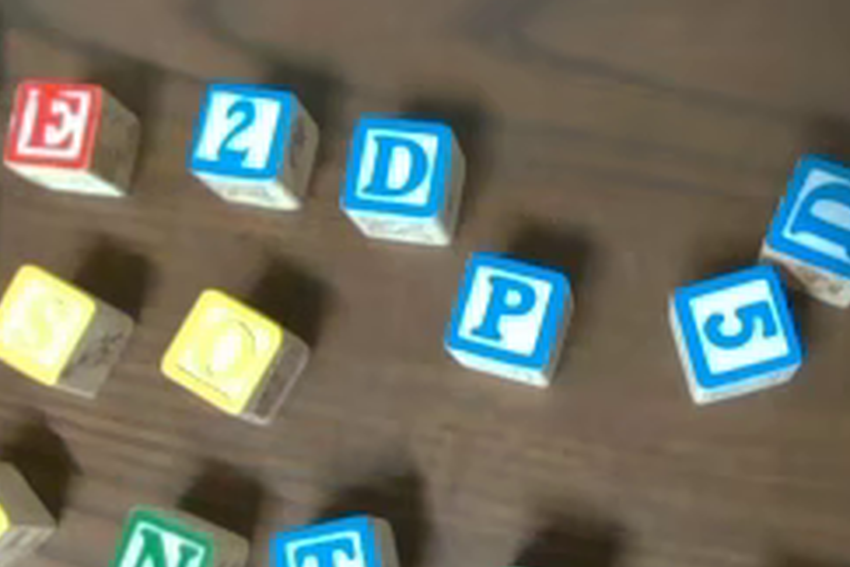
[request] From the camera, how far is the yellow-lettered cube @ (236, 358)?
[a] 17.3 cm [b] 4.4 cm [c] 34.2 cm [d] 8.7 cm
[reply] c
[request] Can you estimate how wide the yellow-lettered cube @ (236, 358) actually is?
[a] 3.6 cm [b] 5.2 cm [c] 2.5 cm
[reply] a
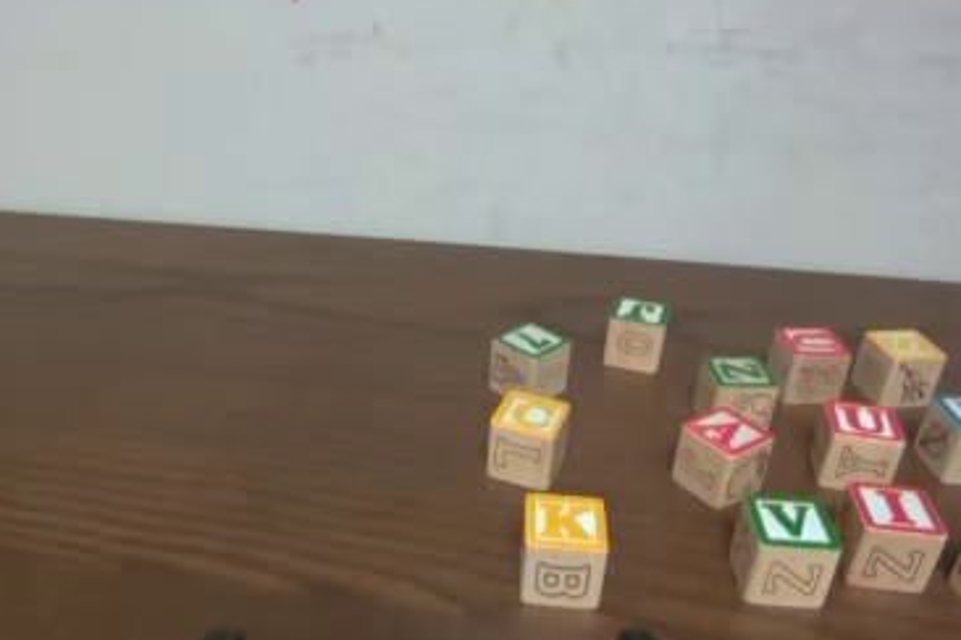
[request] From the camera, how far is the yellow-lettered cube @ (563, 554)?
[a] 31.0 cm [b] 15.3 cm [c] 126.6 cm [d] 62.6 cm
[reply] a
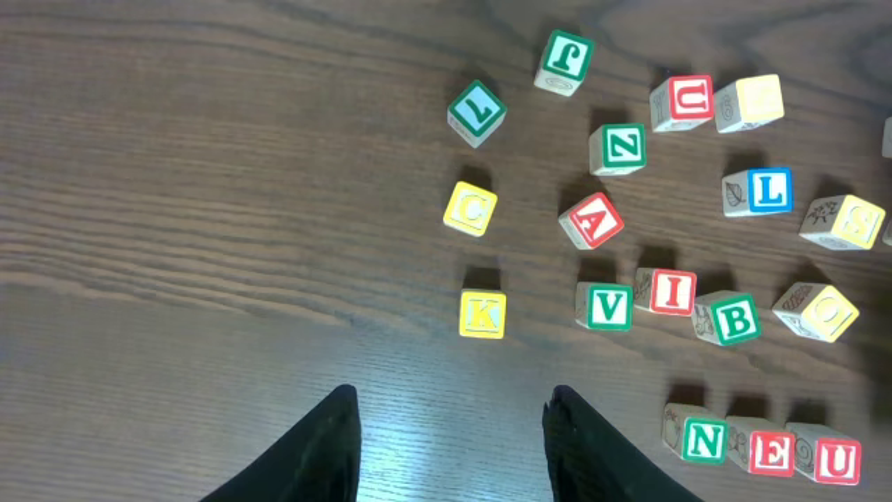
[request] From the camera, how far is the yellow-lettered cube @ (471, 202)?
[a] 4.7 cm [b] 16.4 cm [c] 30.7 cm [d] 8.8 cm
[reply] c
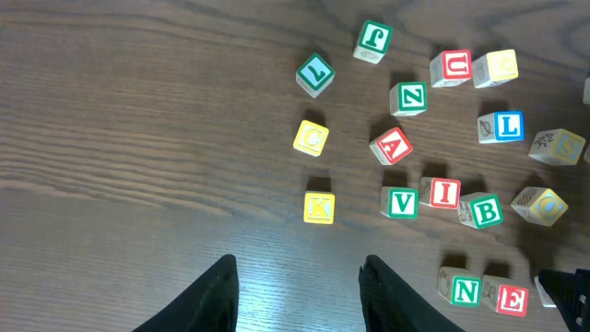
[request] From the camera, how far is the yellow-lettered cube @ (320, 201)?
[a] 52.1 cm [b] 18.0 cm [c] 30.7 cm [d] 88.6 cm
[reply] c
